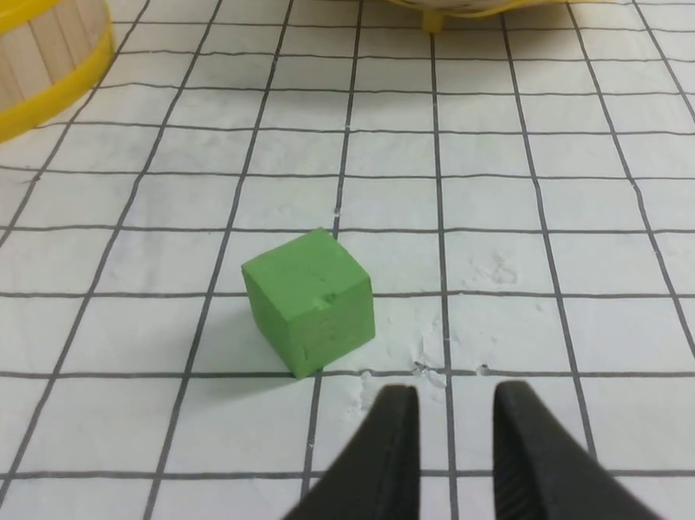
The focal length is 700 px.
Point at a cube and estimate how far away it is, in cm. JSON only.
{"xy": [308, 286], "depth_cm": 25.0}
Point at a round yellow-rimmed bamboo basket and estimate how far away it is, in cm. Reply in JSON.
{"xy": [12, 19], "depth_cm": 35.2}
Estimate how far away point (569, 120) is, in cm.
39.9
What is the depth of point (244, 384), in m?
0.263
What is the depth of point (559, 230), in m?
0.331
